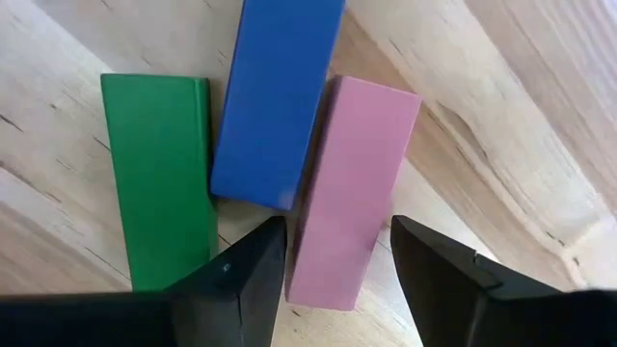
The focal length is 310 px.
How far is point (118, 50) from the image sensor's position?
0.267 feet

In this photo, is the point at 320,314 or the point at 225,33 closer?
the point at 225,33

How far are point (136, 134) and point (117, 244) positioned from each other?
0.042 metres

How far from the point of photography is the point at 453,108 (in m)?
0.098

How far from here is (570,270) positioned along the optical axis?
4.92 inches

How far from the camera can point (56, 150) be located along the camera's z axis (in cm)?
8.7

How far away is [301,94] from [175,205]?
44 mm

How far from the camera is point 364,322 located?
12.0 cm

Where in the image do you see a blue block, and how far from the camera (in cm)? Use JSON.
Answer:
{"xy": [275, 96], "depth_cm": 7.8}

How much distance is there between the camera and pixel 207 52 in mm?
84

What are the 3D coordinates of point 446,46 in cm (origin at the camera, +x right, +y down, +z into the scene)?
(3.9, -3.8, 9.2)

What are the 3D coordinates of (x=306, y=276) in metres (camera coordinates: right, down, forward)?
(-0.003, 0.031, 0.095)

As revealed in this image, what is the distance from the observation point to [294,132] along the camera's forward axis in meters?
0.082

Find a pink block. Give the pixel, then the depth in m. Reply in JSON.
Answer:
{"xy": [352, 188], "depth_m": 0.089}

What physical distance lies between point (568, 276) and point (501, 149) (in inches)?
2.65

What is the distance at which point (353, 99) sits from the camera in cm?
8.2

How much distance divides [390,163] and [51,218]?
101 mm

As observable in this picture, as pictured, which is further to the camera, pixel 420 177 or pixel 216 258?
pixel 420 177

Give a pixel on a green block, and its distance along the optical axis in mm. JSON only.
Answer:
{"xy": [158, 173], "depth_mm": 81}

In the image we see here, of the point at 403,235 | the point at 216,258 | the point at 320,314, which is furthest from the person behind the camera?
the point at 320,314
